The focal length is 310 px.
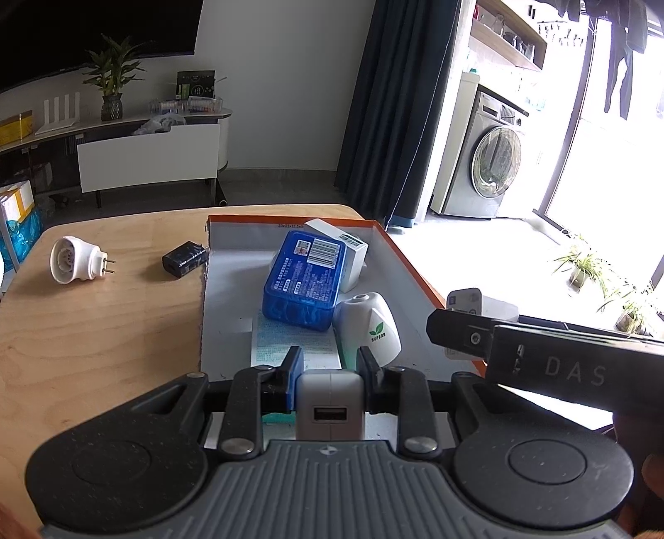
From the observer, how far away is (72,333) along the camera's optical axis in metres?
0.223

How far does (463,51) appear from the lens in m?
1.008

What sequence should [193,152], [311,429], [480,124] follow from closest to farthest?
[311,429] → [193,152] → [480,124]

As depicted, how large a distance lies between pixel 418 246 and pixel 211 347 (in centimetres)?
122.7

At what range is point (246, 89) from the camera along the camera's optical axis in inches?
51.10

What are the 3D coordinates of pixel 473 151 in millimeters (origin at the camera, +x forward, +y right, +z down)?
(1502, 807, -750)

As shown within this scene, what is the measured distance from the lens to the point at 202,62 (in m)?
1.112

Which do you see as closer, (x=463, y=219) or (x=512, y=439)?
(x=512, y=439)

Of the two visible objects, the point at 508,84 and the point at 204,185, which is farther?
the point at 508,84

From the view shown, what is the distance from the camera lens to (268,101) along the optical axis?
1.381 meters

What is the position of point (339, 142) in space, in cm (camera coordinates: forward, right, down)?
(166.8, 5.0, -82.0)

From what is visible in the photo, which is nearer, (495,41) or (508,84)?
(495,41)

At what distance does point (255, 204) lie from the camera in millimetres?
1406

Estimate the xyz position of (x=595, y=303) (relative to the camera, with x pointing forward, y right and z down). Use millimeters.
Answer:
(1326, 1557, 114)

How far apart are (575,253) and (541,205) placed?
0.923 meters

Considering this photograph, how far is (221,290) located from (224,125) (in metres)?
1.102

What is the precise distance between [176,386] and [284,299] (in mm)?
150

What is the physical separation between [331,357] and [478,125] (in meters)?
1.702

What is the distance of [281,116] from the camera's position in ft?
4.788

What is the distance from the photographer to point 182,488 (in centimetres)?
4.3

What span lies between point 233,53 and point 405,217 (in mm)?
1178

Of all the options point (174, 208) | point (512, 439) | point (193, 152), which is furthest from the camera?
point (174, 208)

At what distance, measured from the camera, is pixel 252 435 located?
0.210ft
